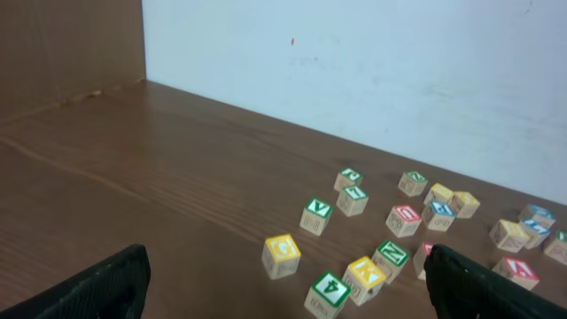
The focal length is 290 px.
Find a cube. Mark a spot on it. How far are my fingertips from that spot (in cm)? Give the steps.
Where the fingertips would meet: pixel (282, 261), depth ≈ 9.5 cm
Cube: pixel (404, 220), depth ≈ 37.7 cm
Ahead = object depth − fingertip depth = 37.7 − 9.5 = 28.2 cm
Right of the fingertips ≈ 15.7 cm
Down from the fingertips ≈ 4.6 cm
Total distance = √(ahead² + right² + down²) = √(28.2² + 15.7² + 4.6²) = 32.6 cm
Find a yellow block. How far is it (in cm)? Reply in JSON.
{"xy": [282, 246], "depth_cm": 30.3}
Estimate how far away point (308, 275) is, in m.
0.32
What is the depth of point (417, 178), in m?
0.48
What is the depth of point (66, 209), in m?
0.33
